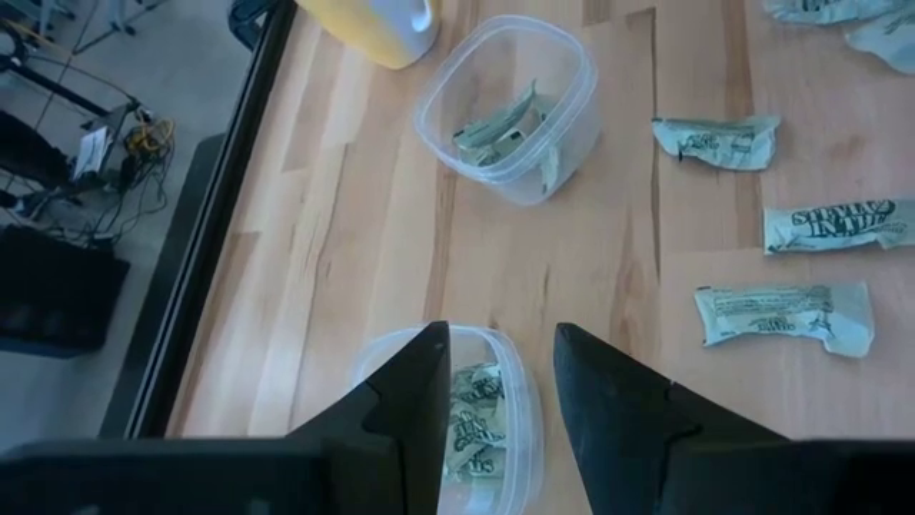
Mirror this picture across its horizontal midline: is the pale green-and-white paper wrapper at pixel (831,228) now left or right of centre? right
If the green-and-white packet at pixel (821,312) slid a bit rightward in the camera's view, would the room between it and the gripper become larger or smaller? larger
